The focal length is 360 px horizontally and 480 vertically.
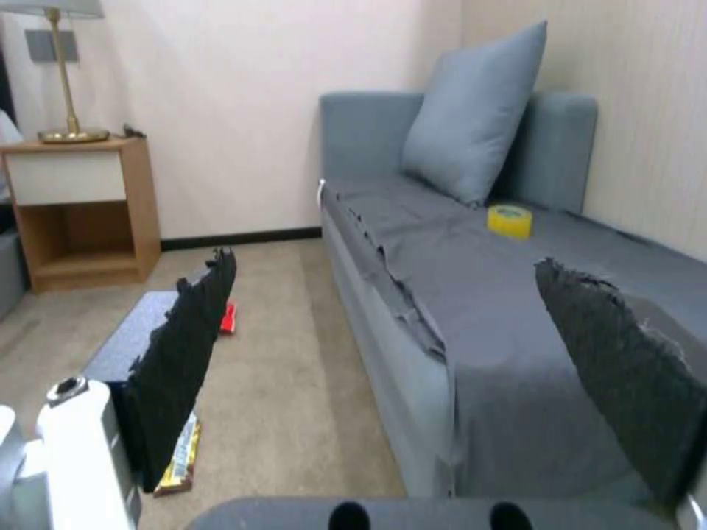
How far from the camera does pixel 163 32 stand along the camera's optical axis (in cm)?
161.1

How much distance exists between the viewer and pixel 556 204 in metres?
1.196

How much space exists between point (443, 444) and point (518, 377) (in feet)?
0.439

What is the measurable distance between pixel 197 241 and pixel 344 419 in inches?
50.87

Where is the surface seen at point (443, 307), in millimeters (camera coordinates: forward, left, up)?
(648, -163, -55)

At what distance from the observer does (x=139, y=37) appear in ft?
5.237

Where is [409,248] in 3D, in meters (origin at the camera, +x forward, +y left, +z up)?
(0.883, -0.139, 0.034)

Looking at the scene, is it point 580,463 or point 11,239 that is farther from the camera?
point 11,239

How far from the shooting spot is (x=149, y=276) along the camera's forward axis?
5.260 ft

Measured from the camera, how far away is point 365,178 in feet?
5.364

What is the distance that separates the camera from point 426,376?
0.557 meters

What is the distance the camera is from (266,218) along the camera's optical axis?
6.303ft

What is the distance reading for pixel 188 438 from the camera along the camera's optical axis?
33.12 inches

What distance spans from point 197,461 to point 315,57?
148.1cm

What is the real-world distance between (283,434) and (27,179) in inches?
50.39

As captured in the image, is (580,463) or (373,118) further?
(373,118)

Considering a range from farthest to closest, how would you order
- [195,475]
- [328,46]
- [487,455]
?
[328,46] → [195,475] → [487,455]

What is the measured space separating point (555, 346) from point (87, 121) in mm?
1968

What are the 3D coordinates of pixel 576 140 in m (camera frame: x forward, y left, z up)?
(1.150, -0.721, 0.307)

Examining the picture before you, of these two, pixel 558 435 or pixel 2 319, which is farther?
pixel 2 319

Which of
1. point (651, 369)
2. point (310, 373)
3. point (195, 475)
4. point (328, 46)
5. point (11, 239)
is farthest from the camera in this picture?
point (328, 46)

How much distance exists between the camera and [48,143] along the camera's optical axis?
1.356 meters

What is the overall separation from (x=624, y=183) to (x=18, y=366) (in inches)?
73.66
